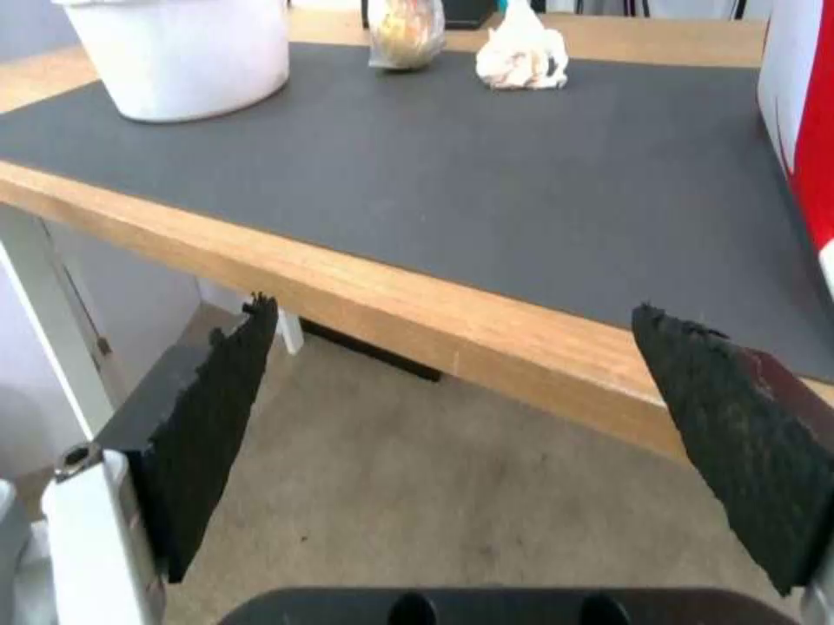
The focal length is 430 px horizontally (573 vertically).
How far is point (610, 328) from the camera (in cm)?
20.4
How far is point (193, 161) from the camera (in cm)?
36.5
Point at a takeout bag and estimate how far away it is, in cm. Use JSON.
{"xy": [799, 129], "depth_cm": 20.3}
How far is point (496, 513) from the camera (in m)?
0.928
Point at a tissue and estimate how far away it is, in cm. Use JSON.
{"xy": [520, 56], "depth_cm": 44.0}
